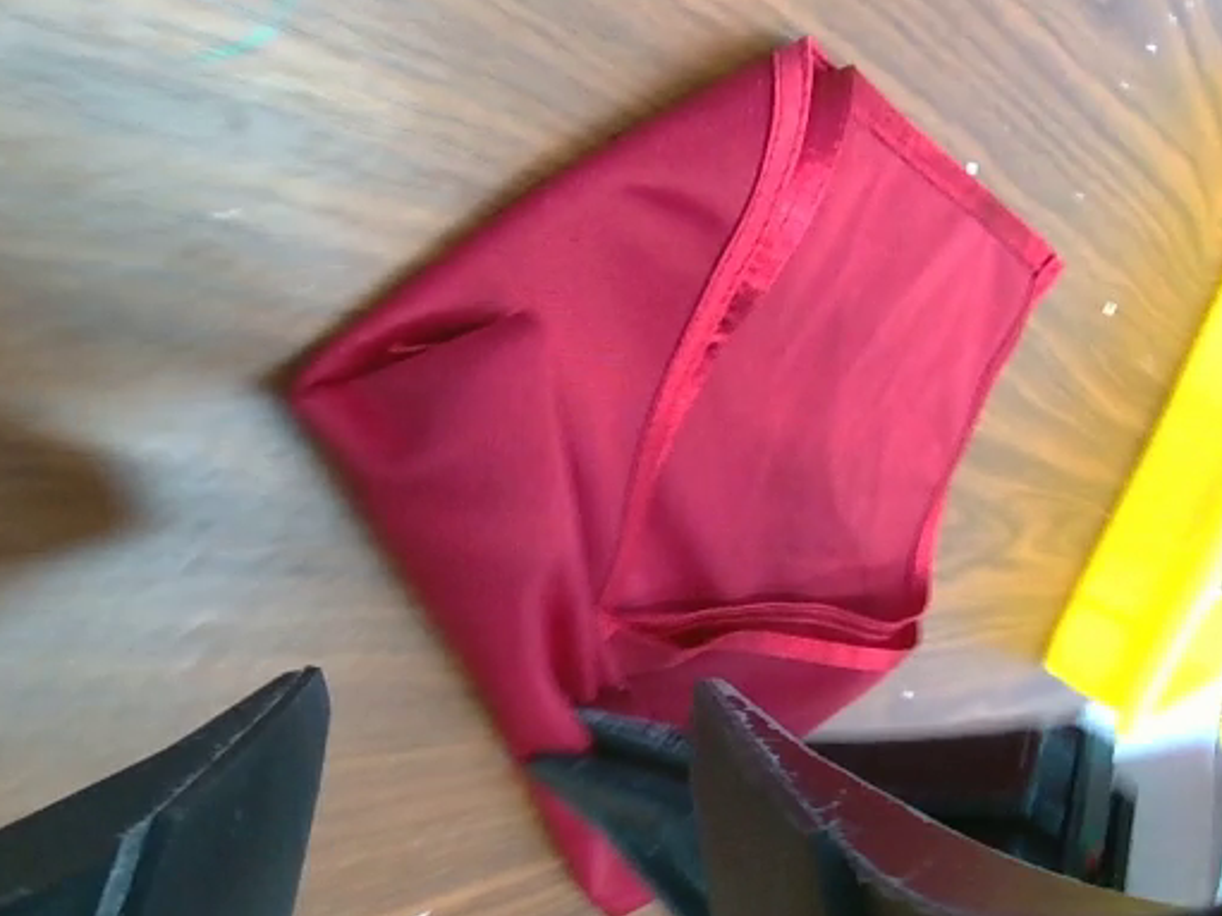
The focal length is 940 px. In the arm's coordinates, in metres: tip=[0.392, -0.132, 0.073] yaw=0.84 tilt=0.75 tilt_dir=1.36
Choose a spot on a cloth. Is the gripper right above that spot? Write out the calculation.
Cloth: pixel (649, 436)
Where the gripper would land: (321, 547)
Offset right in the picture ≈ 0.092 m
Offset up in the picture ≈ 0.003 m
Picture right, in the arm's axes = (cos(yaw), sin(yaw)) = (cos(0.84), sin(0.84)) = (0.667, 0.745)
Picture up, in the arm's axes = (-sin(yaw), cos(yaw)) = (-0.745, 0.667)
Move = offset right × picture right + offset up × picture up = 0.092 × (0.667, 0.745) + 0.003 × (-0.745, 0.667) = (0.059, 0.071) m
Target = tip + move = (0.392, -0.132) + (0.059, 0.071) = (0.451, -0.061) m
Length of the move = √(0.059² + 0.071²) = 0.092 m
Lined up (within 0.02 m)? 0.092 ≥ 0.02, so no
